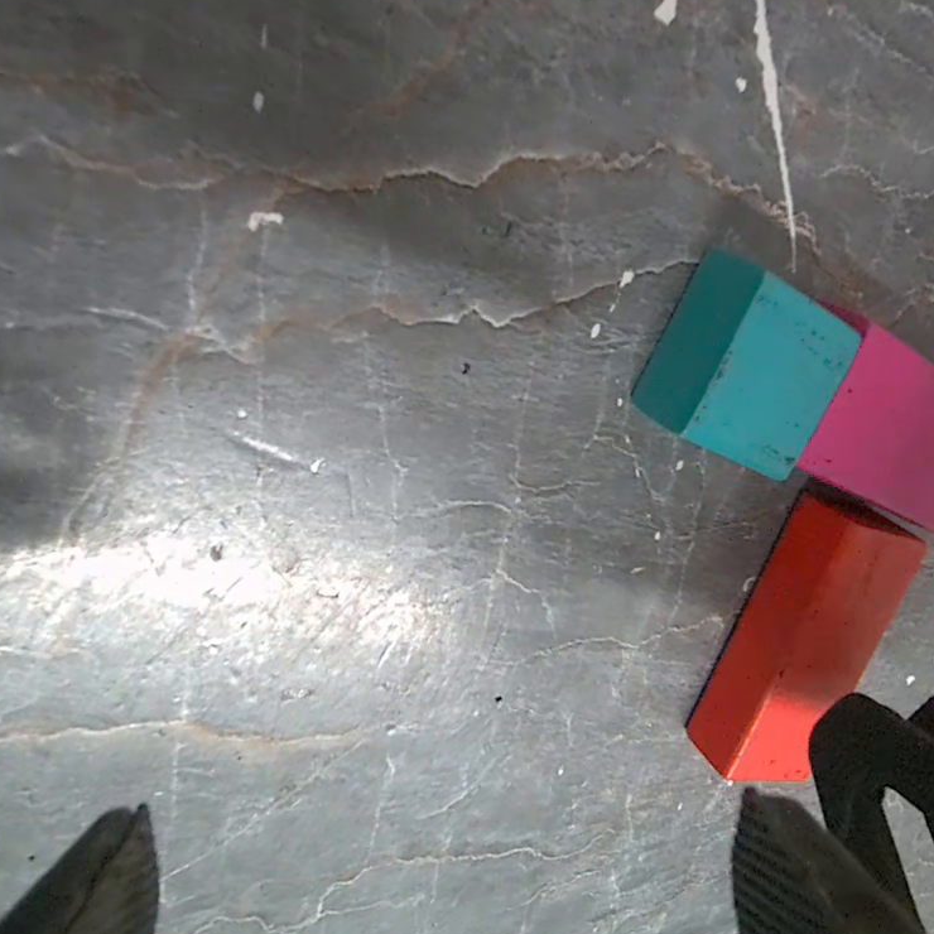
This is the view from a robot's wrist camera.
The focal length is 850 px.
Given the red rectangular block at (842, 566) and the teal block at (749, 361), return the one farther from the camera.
the red rectangular block
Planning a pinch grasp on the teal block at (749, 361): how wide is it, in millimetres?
32 mm
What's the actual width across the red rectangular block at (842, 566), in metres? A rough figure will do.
0.03 m
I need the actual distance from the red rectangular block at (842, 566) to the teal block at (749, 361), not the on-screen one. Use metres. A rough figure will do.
0.06 m
